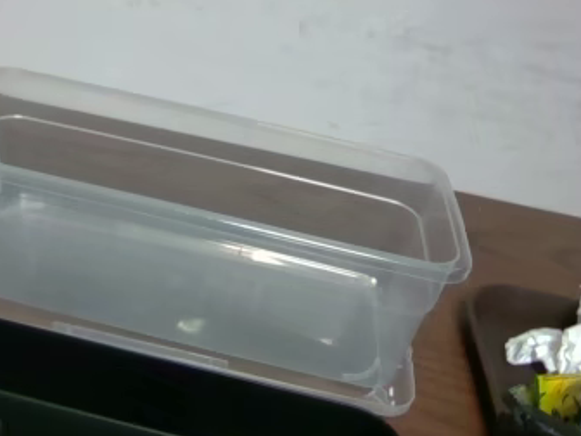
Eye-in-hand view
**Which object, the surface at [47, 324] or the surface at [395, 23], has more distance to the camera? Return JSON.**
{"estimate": "surface at [395, 23]"}

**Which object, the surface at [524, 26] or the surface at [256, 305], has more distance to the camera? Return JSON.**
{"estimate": "surface at [524, 26]"}

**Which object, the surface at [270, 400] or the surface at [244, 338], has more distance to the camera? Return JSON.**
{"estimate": "surface at [244, 338]"}

